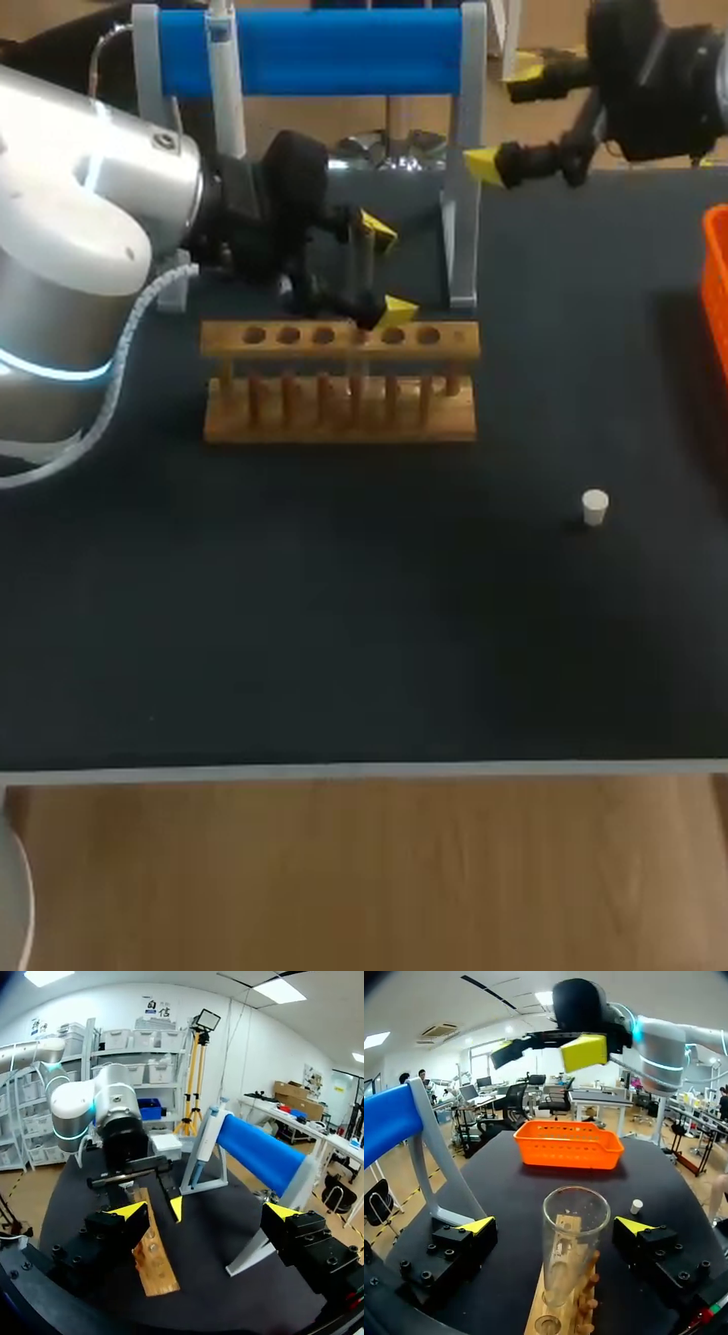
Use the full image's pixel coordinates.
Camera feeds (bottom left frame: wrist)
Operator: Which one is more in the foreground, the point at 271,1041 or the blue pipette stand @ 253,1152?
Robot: The blue pipette stand @ 253,1152
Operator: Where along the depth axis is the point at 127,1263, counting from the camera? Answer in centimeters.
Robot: About 27.9 centimeters
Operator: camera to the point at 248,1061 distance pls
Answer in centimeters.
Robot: About 236.9 centimeters
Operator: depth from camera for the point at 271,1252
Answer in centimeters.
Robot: About 27.7 centimeters
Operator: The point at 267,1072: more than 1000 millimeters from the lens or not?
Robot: Yep
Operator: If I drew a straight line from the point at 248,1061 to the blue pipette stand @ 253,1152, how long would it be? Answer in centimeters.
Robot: About 288.7 centimeters
